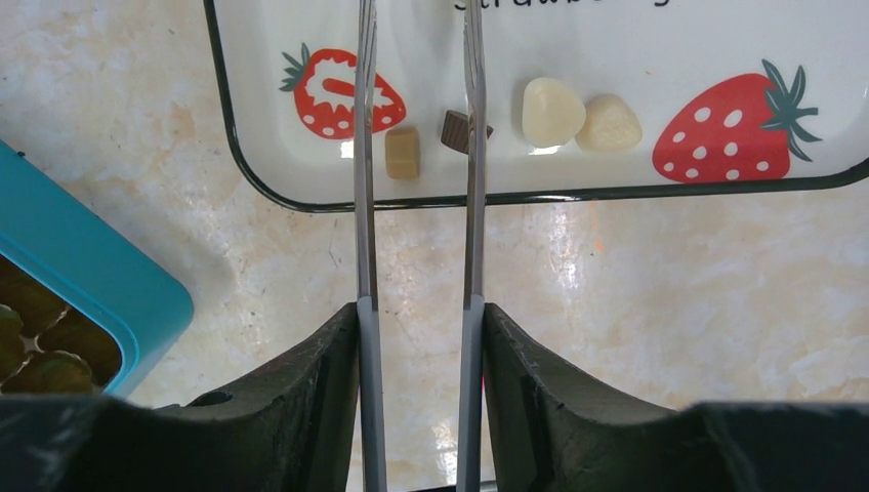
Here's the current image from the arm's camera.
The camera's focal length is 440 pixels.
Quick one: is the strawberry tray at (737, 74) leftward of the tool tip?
No

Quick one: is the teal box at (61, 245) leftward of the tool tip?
Yes

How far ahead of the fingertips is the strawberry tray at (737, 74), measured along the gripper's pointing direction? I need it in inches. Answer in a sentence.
Along the gripper's pointing direction, the strawberry tray at (737, 74) lies ahead of the fingertips by 5.3 in.

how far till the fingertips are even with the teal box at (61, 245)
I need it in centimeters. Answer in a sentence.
Along the tool axis, the teal box at (61, 245) sits beyond the tool tip by 7.2 cm.

